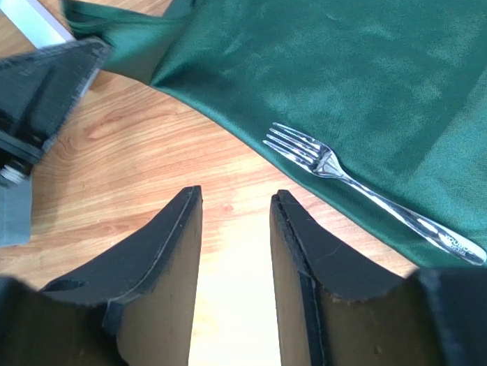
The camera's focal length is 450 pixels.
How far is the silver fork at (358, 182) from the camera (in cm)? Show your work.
Physical span ~ 17.0 cm
Edges: (269, 130), (486, 257)
Span in pixels = sqrt((486 - 269)**2 + (257 - 130)**2) = 251 px
Depth = focal length * physical span / span in pixels = 450 * 17.0 / 251 = 30.5 cm
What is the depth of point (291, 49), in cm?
34.2
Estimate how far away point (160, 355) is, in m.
0.074
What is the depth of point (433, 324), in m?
0.032
